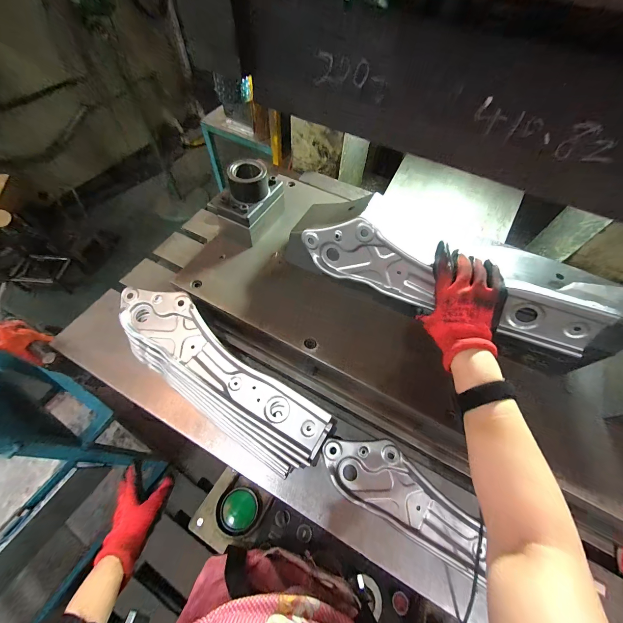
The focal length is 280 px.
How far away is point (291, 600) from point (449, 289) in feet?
1.36

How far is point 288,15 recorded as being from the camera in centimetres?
22.6

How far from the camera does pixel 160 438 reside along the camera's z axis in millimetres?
1219

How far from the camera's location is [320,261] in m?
0.51

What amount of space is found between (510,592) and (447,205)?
1064 mm

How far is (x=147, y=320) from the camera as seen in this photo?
51.5 centimetres

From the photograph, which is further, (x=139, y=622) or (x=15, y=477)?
(x=15, y=477)

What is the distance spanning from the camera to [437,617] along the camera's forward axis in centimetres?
49.2

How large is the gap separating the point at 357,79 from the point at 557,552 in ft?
1.44

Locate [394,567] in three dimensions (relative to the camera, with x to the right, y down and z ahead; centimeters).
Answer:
(13.2, 40.6, 43.6)

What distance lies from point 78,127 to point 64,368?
222.9cm

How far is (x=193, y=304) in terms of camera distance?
20.12 inches

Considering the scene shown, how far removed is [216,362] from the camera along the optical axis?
47.8 centimetres

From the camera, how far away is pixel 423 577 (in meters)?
0.43

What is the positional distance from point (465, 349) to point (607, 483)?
30.0 cm

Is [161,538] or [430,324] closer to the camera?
[430,324]

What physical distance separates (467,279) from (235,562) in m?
0.56

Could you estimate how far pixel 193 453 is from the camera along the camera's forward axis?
1.26m

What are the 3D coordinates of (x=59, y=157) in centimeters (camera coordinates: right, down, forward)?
(-181.7, -110.6, 200.5)

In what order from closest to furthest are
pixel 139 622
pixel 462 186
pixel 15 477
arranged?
pixel 139 622 < pixel 15 477 < pixel 462 186

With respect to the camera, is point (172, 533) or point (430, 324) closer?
point (430, 324)

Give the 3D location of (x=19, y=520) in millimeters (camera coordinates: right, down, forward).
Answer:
(-690, 494, 645)

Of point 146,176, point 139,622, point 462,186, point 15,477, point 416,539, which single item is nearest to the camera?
point 139,622
